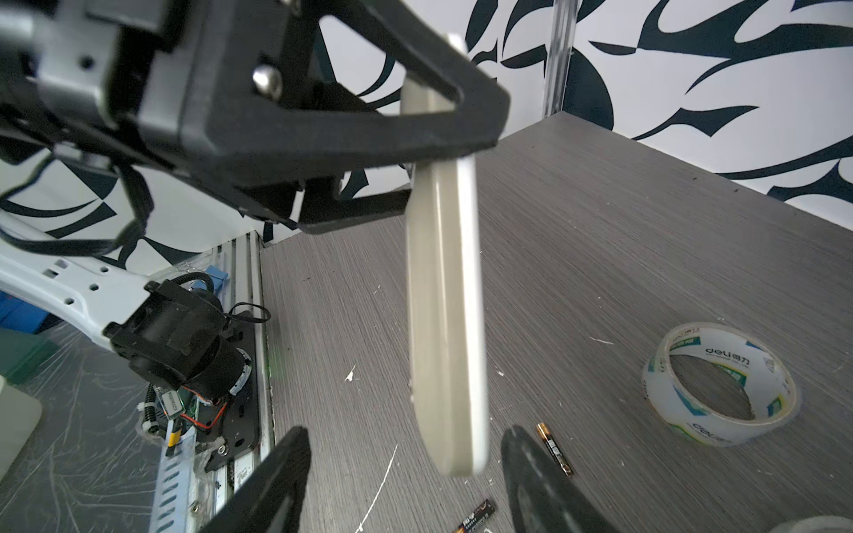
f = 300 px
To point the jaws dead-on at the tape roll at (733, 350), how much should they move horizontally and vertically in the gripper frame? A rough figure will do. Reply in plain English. The alignment correction needed for the tape roll at (733, 350) in the gripper's frame is 301 millimeters right and 96 millimeters down.
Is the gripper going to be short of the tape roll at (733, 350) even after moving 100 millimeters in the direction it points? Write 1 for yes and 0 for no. 1
